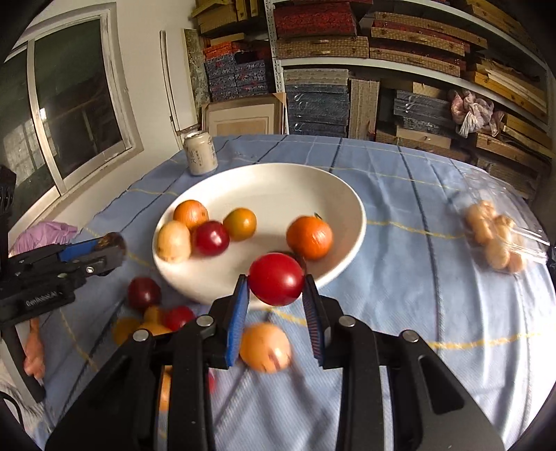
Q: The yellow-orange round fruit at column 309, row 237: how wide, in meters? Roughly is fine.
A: 0.04 meters, roughly.
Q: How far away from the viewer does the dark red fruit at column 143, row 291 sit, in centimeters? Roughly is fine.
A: The depth is 18 centimeters.
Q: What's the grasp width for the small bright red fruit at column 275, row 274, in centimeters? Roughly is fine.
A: Roughly 3 centimeters.
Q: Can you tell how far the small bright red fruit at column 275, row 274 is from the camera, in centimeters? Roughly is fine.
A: Approximately 11 centimeters.
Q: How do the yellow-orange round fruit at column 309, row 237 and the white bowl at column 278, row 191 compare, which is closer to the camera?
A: The yellow-orange round fruit.
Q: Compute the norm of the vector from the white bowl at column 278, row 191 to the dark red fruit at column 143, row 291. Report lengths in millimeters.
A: 237 millimeters
